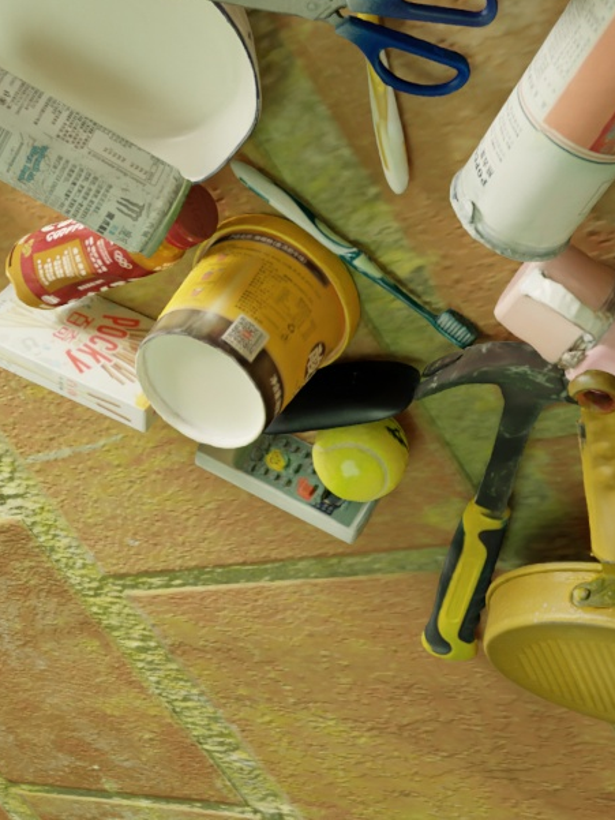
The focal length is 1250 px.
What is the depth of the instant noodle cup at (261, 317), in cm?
80.2
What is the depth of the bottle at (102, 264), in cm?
85.2
